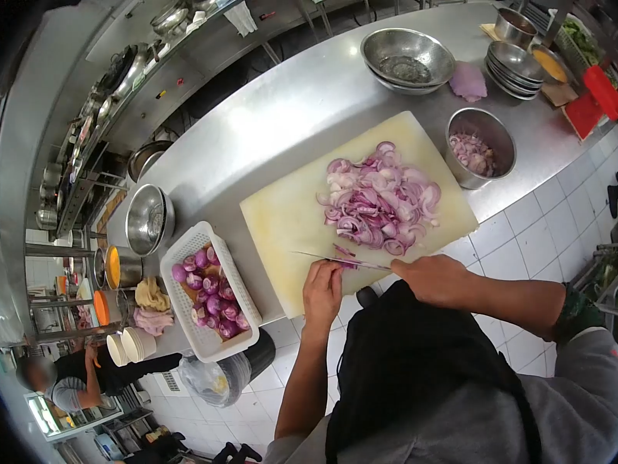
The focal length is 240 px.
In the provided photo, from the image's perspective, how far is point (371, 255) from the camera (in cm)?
46.1

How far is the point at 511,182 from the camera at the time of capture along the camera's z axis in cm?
41.0

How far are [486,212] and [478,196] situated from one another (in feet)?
0.139

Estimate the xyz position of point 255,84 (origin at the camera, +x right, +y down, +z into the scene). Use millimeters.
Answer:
(-185, -482, 662)

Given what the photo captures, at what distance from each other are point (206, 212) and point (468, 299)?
2.261 ft

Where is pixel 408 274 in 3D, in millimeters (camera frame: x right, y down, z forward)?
(155, 67, 345)

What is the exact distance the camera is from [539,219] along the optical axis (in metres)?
1.093

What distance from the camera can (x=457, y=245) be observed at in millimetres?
1207

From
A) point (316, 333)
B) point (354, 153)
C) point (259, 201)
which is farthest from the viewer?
point (259, 201)

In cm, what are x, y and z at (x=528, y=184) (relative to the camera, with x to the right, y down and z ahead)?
(53.7, -12.2, 39.1)

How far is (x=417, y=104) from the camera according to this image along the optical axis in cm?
51.0

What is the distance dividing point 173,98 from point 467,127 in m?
2.016

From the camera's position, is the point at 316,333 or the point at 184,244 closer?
the point at 316,333

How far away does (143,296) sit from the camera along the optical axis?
0.689m

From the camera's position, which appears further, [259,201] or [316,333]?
[259,201]

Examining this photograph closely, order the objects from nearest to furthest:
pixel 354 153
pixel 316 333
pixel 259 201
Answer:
pixel 316 333, pixel 354 153, pixel 259 201

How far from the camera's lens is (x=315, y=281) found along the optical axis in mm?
429

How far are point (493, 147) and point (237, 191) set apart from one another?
26.40 inches

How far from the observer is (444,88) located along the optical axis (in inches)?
18.52

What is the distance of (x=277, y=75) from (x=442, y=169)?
57.8cm

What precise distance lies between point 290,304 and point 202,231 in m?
0.282

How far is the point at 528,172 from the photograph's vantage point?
0.389 metres

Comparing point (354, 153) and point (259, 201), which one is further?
point (259, 201)
